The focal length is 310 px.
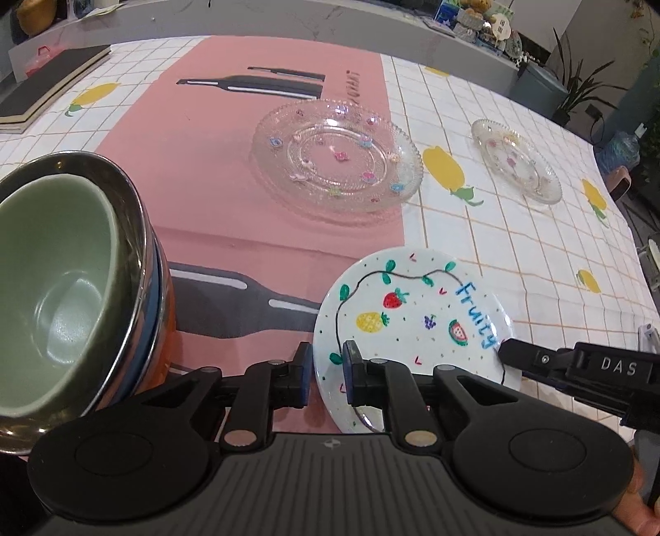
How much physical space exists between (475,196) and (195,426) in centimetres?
29.4

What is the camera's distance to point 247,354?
163 mm

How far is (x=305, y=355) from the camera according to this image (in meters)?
0.124

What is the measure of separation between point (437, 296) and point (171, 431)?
6.99 inches

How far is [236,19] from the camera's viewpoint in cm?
96.7

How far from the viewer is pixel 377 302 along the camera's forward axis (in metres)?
0.186

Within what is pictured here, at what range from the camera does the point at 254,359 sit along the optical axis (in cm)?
16.2

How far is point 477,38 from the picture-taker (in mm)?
1045

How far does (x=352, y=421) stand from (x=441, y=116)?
35.9 centimetres

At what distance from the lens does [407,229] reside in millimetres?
230

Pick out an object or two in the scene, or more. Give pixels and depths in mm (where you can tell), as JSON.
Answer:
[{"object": "pink bottle-print mat", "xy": [231, 165], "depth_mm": 225}, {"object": "dark book", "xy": [45, 86]}, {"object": "large clear glass plate", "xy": [336, 156]}, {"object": "small clear glass plate", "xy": [515, 158]}]

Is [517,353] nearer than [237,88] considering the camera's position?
Yes

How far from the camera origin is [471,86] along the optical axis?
1.405 feet

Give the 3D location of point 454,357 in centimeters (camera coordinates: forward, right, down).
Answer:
(18.0, 7.9, 5.2)

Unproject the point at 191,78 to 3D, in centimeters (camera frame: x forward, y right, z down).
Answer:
(28.4, -16.6, -23.5)

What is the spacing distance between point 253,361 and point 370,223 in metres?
0.128

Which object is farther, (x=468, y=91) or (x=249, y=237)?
(x=468, y=91)

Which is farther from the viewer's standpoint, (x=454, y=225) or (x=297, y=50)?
(x=297, y=50)
